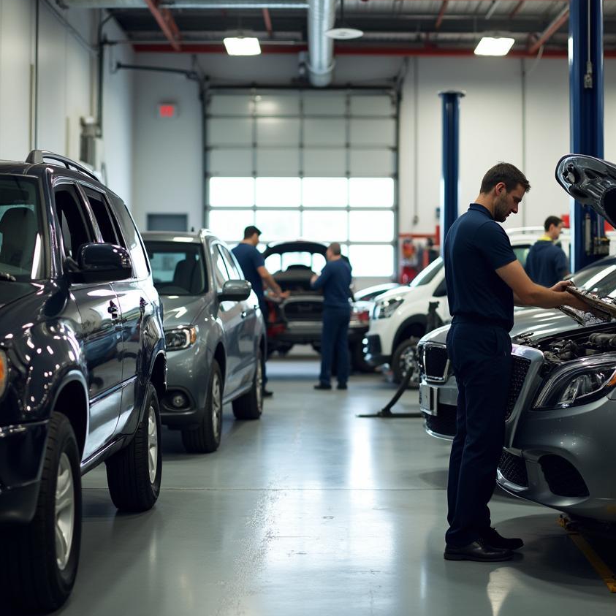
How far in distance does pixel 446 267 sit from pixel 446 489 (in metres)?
2.17

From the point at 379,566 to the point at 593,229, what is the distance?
5.59 metres

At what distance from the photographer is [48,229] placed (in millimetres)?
4000

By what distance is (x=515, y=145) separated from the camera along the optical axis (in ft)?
76.2

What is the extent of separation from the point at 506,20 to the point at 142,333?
18430 mm

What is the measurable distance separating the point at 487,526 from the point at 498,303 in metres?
1.05

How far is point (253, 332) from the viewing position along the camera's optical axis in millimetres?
9143

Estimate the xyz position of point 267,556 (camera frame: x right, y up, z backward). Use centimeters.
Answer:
(-19, -115, -463)

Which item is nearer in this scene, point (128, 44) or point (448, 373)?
point (448, 373)

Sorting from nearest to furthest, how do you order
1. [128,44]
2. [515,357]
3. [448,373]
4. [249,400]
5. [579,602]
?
[579,602] → [515,357] → [448,373] → [249,400] → [128,44]

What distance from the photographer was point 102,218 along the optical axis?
502 cm

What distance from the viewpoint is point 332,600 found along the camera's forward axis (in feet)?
13.0

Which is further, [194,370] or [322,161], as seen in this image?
[322,161]

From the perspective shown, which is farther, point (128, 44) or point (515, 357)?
point (128, 44)

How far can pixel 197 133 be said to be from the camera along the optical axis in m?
23.3

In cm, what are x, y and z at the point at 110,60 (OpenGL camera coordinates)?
(-404, 507, -2054)

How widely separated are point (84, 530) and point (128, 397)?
0.82 metres

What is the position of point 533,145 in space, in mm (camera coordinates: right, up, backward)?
(5235, 3773, -23262)

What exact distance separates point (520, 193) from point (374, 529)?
1892 mm

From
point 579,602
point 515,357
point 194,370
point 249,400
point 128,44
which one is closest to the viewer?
point 579,602

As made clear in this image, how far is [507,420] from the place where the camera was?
14.9 feet

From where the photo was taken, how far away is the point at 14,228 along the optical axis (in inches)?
158

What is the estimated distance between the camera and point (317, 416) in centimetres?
990
